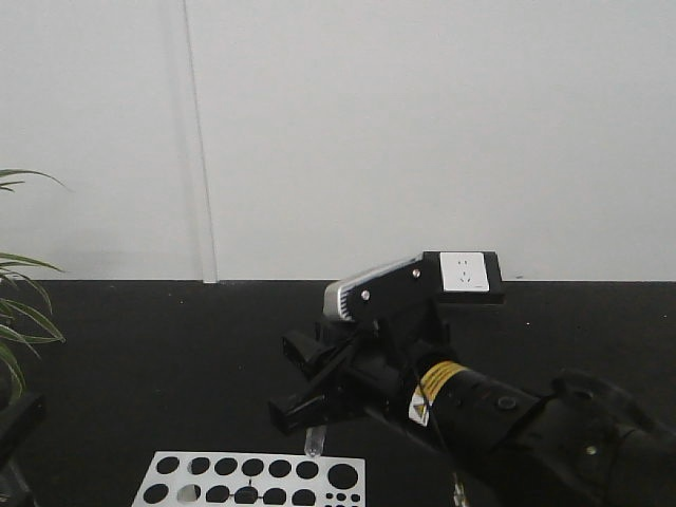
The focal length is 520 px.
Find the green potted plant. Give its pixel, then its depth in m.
(19, 269), 1.068 m
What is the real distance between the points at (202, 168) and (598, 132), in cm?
73.1
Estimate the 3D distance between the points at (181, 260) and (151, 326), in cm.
18.2
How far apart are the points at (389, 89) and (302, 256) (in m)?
0.367
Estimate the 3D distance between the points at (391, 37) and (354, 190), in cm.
27.8
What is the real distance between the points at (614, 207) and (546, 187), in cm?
13.7
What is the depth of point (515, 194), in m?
1.003
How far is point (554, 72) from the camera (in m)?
0.908
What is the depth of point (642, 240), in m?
1.032
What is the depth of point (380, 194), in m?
1.001
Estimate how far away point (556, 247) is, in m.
1.053
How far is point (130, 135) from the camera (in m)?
0.967
